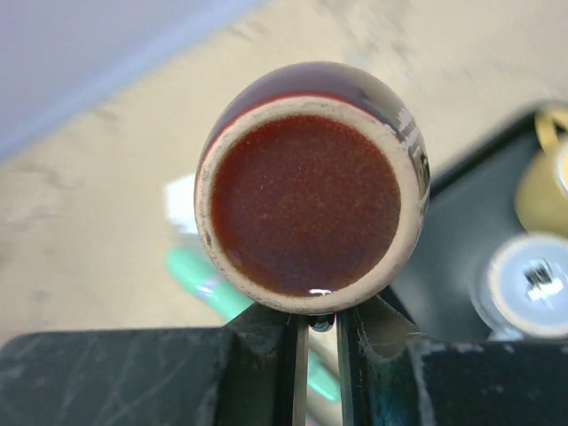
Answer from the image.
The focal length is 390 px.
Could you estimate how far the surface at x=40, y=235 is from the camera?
590 mm
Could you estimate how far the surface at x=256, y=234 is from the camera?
74 mm
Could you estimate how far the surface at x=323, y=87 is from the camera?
69 mm
